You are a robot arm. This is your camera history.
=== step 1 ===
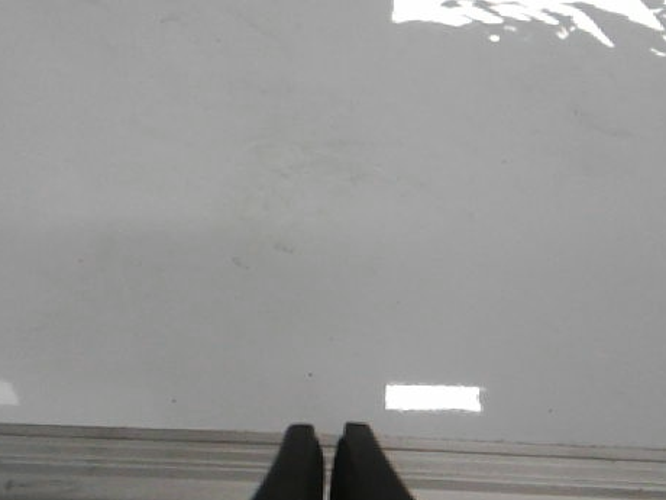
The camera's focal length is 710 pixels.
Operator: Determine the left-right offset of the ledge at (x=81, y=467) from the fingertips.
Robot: Left by 5.6 cm
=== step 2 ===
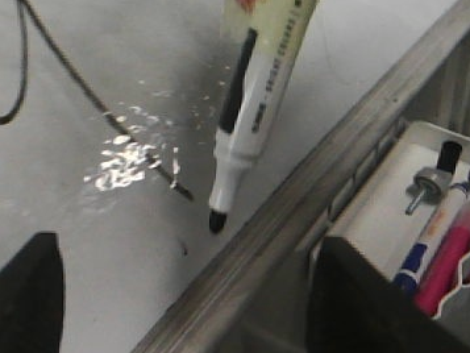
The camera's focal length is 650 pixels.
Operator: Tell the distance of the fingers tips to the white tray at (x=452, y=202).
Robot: Approximately 43.4 cm
